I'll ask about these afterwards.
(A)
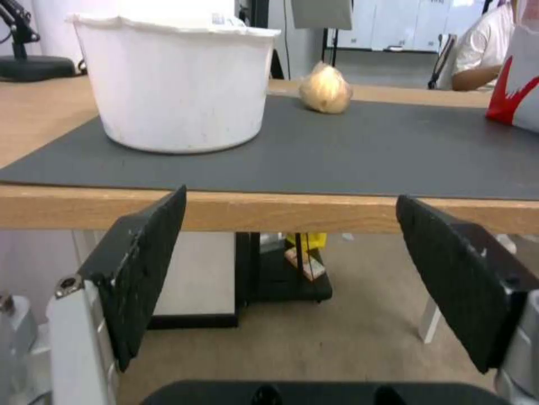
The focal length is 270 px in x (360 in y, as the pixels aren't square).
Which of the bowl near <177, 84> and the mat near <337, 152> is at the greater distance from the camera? mat
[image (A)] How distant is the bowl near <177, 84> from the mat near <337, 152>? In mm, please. 196
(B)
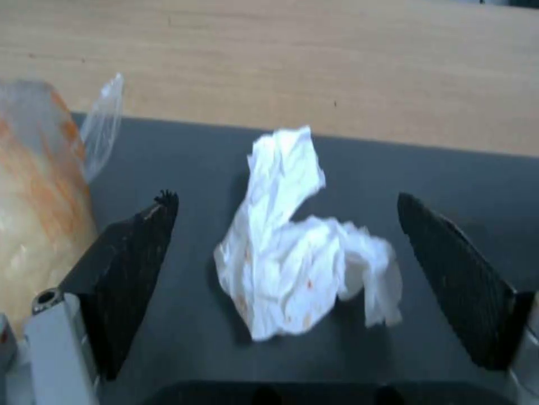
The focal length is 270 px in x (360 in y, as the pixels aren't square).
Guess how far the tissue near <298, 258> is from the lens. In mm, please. 106
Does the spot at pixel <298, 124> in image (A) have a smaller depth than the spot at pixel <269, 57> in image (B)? no
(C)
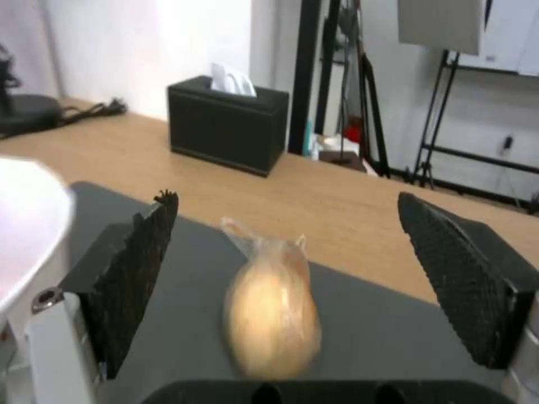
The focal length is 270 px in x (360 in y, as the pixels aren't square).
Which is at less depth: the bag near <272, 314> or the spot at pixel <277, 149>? bag near <272, 314>
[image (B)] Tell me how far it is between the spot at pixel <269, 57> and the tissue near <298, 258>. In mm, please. 176
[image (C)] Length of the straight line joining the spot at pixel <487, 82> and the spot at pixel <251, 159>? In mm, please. 2699
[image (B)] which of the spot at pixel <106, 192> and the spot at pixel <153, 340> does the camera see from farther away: spot at pixel <106, 192>
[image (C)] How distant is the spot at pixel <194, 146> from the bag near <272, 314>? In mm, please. 371
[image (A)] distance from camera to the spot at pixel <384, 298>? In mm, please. 1317
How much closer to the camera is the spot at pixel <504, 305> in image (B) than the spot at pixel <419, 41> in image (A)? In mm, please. 2838
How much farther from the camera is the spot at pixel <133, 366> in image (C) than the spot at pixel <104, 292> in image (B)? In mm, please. 148
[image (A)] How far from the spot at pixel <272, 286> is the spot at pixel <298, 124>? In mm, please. 897
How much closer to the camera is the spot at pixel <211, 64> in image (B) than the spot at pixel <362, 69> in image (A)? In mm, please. 2838
